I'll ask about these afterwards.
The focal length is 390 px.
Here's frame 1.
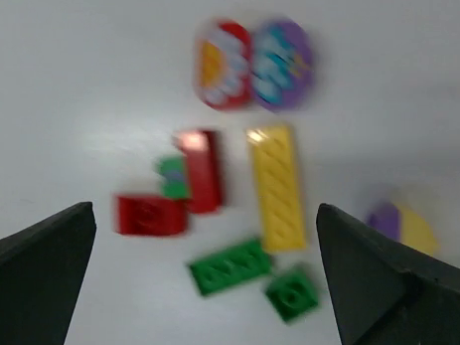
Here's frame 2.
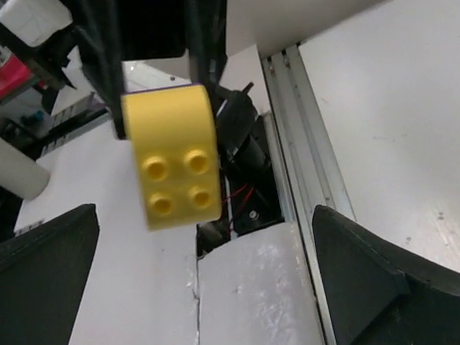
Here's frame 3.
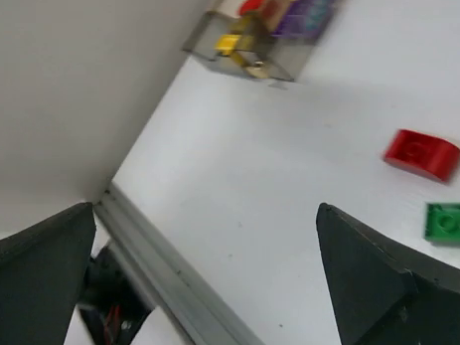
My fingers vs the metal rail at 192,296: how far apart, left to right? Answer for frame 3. Something like 2.9 centimeters left.
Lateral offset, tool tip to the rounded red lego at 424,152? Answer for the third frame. Something like 18.5 centimeters right.
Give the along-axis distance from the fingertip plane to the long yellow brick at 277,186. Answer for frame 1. Estimated 10.3 centimeters.
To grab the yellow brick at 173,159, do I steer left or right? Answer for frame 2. Hmm, left.
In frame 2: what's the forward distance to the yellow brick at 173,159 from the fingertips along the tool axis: I'd say 1.4 centimeters.
